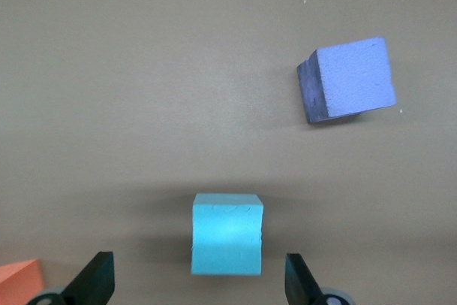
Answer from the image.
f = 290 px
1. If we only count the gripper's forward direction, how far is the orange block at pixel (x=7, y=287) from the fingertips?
8.6 centimeters
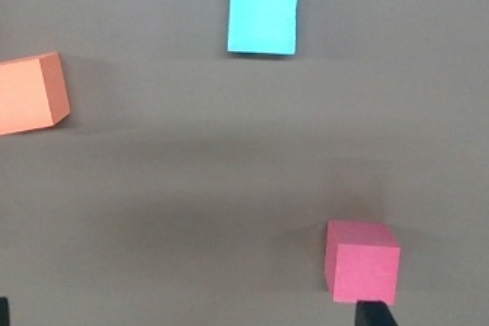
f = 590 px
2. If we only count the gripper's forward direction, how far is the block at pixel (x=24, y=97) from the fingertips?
35.5 centimeters
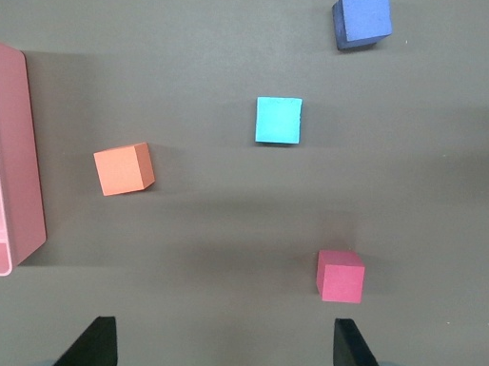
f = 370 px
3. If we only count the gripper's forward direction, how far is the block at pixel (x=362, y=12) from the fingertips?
32.4 centimeters
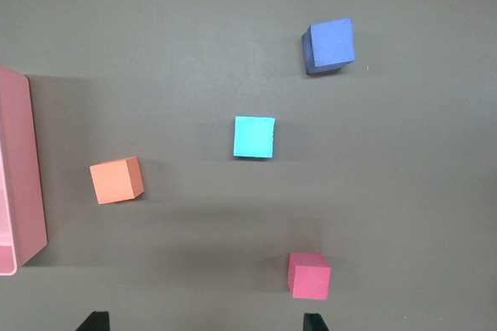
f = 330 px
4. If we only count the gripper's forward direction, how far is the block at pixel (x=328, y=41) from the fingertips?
32.4 centimeters
